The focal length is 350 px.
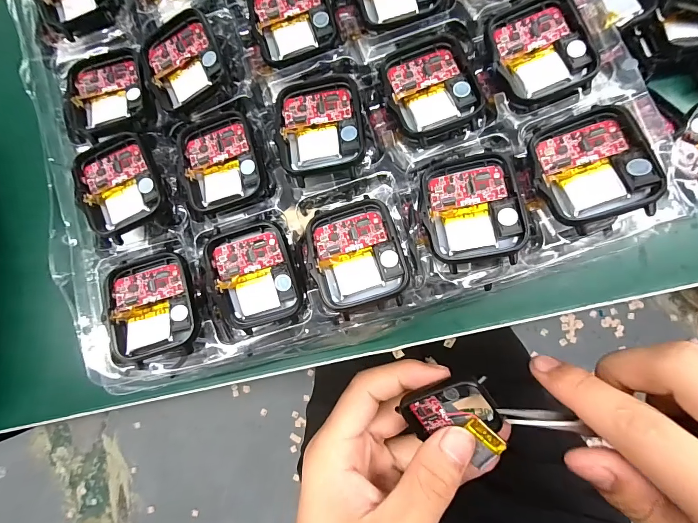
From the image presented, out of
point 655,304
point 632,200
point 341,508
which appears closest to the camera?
point 632,200

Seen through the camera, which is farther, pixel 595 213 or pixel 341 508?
pixel 341 508

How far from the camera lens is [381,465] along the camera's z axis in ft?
0.619

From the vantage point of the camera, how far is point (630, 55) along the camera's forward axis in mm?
181

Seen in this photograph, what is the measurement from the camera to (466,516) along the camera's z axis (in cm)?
29.5

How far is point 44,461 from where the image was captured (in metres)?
0.937

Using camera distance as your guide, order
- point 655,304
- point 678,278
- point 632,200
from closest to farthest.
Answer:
1. point 632,200
2. point 678,278
3. point 655,304

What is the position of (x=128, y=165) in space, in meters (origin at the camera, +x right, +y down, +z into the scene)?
(-0.104, -0.045, 0.164)

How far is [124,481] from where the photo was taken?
2.966ft

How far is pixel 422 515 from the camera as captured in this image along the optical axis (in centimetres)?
15.3

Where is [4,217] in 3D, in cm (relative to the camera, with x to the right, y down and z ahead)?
(-24.4, -3.1, 24.6)

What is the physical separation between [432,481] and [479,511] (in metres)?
0.194

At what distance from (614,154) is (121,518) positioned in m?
1.238

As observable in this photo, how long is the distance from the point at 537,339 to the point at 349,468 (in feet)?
2.730

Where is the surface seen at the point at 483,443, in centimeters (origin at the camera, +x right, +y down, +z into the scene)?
(6.5, 8.8, 16.7)

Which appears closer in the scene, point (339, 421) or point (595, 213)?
point (595, 213)

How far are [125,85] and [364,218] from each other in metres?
0.138

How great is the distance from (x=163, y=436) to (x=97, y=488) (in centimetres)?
21.3

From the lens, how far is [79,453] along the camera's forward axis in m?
0.920

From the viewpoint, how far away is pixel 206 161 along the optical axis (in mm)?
164

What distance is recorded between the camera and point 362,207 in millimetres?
151

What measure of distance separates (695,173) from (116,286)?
290mm

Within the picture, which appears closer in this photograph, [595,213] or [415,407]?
[595,213]
